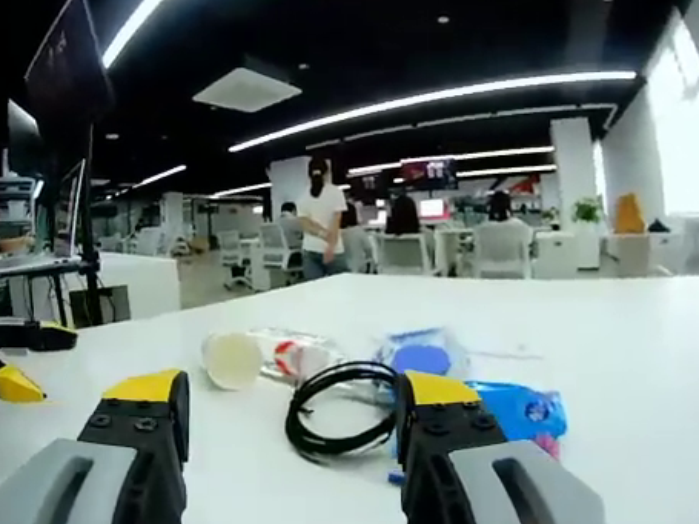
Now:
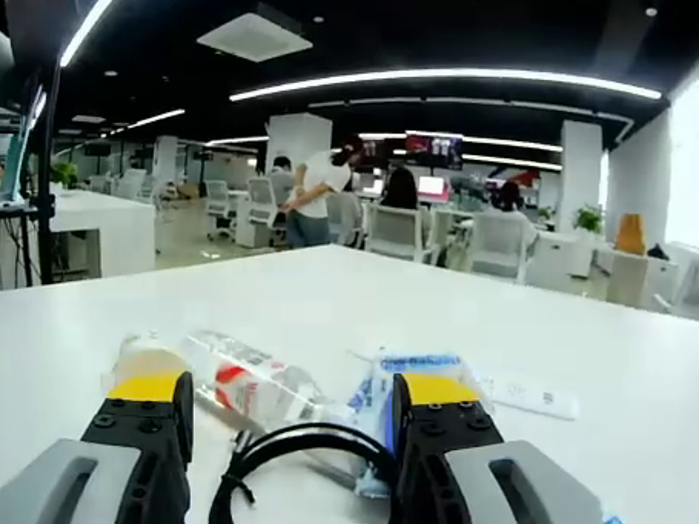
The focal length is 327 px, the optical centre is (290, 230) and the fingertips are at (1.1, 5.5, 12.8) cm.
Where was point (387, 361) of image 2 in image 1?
[395, 337]
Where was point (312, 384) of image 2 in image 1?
[340, 346]
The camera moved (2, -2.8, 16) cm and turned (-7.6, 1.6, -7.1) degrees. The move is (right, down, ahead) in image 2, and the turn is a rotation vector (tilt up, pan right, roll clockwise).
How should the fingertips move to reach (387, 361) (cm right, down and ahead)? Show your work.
In image 1: (395, 337)
Lens distortion: noticeable, but triangulation still works here
With the camera's turn undone = (395, 337) rotated by (7.6, -1.6, 7.1) degrees = (371, 301)
Disparity in y = 301 - 361 = -60 px
Pixels from centre = 301 - 230 = 71 px
Depth = (focal length · move down - pixels from centre · move ahead) / disparity = (327 · (-2.8) - 71 · 16) / (-60) = (-915.6 - 1136) / (-60) = -2051.6 / (-60) = 34.2 cm
Right of the camera ≈ 11.3 cm
Down from the camera ≈ 15.2 cm
Offset = (right, down, depth) - fingertips = (11.3, 15.2, 34.2) - (1.1, 5.5, 12.8) = (10.2, 9.7, 21.4) cm
Between the fingers? no
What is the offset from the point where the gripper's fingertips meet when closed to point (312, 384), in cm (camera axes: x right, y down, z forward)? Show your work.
In image 1: (340, 346)
Lens distortion: small
With the camera's turn undone = (340, 346) rotated by (7.6, -1.6, 7.1) degrees = (318, 303)
Disparity in y = 303 - 384 = -81 px
Pixels from centre = 303 - 230 = 73 px
Depth = (focal length · move down - pixels from centre · move ahead) / disparity = (327 · (-2.8) - 73 · 16) / (-81) = (-915.6 - 1168) / (-81) = -2083.6 / (-81) = 25.7 cm
Right of the camera ≈ 1.9 cm
Down from the camera ≈ 13.2 cm
Offset = (right, down, depth) - fingertips = (1.9, 13.2, 25.7) - (1.1, 5.5, 12.8) = (0.8, 7.7, 12.9) cm
Between the fingers? no
